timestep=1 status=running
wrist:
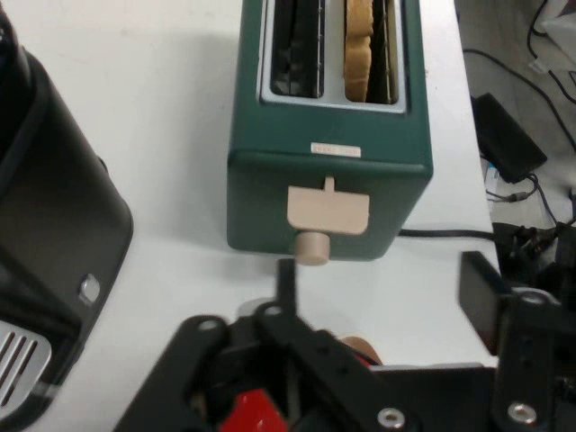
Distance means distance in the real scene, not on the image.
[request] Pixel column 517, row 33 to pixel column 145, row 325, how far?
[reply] Best guess: 128.3cm.
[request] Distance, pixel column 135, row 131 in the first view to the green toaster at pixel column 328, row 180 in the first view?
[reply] Around 24.8cm, point to point.
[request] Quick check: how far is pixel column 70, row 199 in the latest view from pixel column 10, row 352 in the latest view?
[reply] Around 13.3cm.
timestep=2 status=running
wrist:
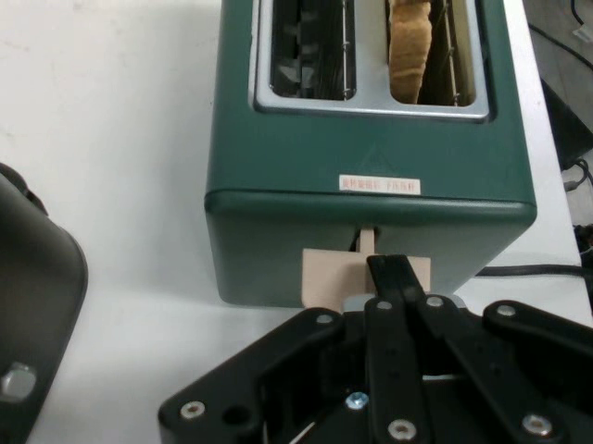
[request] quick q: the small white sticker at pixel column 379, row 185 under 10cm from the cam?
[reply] nope
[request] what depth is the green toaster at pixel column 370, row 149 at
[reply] The green toaster at pixel column 370, row 149 sits about 21.3cm away.
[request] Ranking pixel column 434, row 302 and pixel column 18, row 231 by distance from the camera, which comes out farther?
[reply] Pixel column 18, row 231 is further away.
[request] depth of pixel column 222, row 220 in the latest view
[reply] That's 21.1cm.
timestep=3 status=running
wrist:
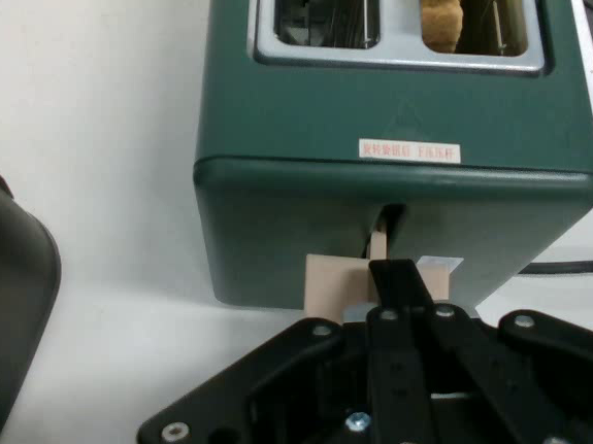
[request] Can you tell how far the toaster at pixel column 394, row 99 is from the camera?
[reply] About 19.4cm from the camera.
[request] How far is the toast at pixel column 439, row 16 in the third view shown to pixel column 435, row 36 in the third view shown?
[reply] ~0.7cm
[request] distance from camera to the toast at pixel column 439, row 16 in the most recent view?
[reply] 20.6cm or so.
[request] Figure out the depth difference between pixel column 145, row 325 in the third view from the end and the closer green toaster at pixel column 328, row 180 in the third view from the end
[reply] Roughly 9.8cm farther from the camera.
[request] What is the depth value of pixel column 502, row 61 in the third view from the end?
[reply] The camera is 132.8cm from pixel column 502, row 61 in the third view from the end.
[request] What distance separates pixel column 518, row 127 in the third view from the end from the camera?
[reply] I'd estimate 121.2cm.
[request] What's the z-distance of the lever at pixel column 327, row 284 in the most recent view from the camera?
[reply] It's roughly 21.2cm from the lens.
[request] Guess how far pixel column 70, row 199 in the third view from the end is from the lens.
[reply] It's 33.3cm away.
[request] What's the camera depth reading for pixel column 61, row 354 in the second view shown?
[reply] Roughly 32.0cm.
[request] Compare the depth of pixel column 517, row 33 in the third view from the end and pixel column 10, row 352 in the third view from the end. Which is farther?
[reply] I think pixel column 517, row 33 in the third view from the end.
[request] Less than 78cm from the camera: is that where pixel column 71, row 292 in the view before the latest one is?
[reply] yep
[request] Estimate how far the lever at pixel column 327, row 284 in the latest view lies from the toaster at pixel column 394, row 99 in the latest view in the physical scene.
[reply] 6.5cm
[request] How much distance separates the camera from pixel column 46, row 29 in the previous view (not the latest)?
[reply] Around 42.0cm.
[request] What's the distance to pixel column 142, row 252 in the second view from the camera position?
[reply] I'd say 35.4cm.
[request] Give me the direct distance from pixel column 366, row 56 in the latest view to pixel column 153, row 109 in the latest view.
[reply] Straight line: 20.3cm.
